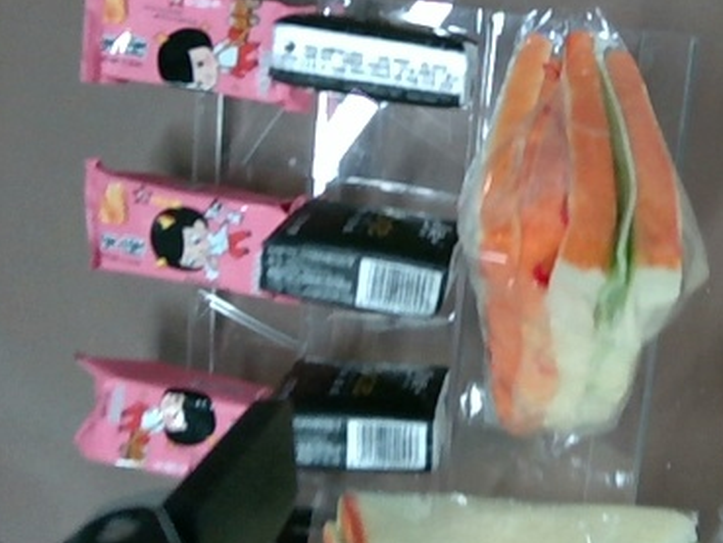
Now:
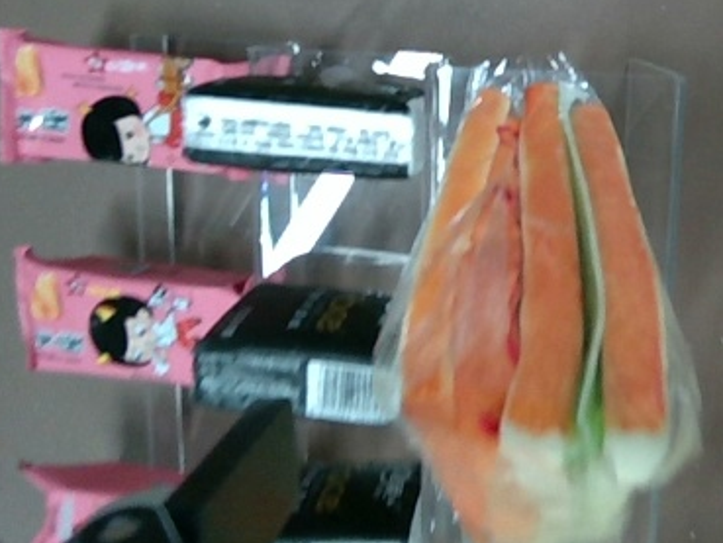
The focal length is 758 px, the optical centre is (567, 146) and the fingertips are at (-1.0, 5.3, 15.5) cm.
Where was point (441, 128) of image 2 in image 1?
[492, 66]
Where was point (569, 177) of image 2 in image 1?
[604, 101]
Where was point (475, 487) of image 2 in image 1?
[518, 333]
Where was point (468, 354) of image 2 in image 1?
[531, 214]
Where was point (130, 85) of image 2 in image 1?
[204, 19]
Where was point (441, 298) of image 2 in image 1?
[509, 176]
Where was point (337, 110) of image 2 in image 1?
[404, 45]
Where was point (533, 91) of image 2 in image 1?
[573, 37]
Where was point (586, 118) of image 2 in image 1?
[617, 61]
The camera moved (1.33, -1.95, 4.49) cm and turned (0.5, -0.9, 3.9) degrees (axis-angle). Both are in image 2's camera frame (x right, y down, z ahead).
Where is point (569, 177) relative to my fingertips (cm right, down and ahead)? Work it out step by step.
In image 1: (604, 101)
Lens distortion: small
With the camera's turn undone = (604, 101) rotated by (-0.5, 0.9, -3.9) degrees = (613, 105)
Shift in y = 105 − 177 = -72 px
Pixels from centre = 105 − 146 = -41 px
Depth = (focal length × move down − pixels from centre × move ahead) / shift = (758 × (-1.95) − (-41) × 4.49) / (-72) = (-1478.1 − (-184.09)) / (-72) = -1294.01 / (-72) = 18.0 cm
Right of the camera = (x − centre x) × depth / focal length = (569 − 567) × 18.0 / 758 = 0.0 cm
Down from the camera = (y − centre y) × depth / focal length = (177 − 146) × 18.0 / 758 = 0.7 cm
Offset = (right, down, depth) − fingertips = (0.0, 0.7, 18.0) − (-1.0, 5.3, 15.5) = (1.0, -4.6, 2.5) cm
Between the fingers? no
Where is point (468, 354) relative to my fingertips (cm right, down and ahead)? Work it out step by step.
In image 1: (531, 214)
Lens distortion: small
With the camera's turn undone = (531, 214) rotated by (-0.5, 0.9, -3.9) degrees = (548, 223)
Shift in y = 223 − 354 = -131 px
Pixels from centre = 223 − 146 = 77 px
Depth = (focal length × move down − pixels from centre × move ahead) / shift = (758 × (-1.95) − 77 × 4.49) / (-131) = (-1478.1 − 345.73) / (-131) = -1823.83 / (-131) = 13.9 cm
Right of the camera = (x − centre x) × depth / focal length = (468 − 567) × 13.9 / 758 = -1.8 cm
Down from the camera = (y − centre y) × depth / focal length = (354 − 146) × 13.9 / 758 = 3.8 cm
Offset = (right, down, depth) − fingertips = (-1.8, 3.8, 13.9) − (-1.0, 5.3, 15.5) = (-0.8, -1.5, -1.6) cm
Between the fingers? maybe
